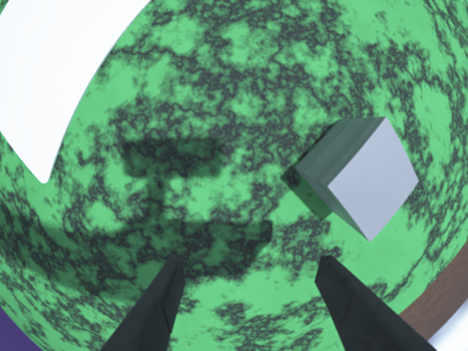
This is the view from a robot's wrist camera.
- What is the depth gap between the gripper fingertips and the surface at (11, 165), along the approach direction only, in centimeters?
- The surface at (11, 165) is 5.2 cm ahead.
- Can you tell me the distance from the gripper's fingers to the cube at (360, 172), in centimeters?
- Close to 6.6 cm.
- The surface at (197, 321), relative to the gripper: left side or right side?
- Left, that's it.
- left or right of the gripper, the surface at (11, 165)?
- Left.
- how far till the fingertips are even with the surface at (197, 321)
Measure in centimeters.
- Approx. 5.8 cm.
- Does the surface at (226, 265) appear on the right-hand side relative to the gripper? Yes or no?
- no
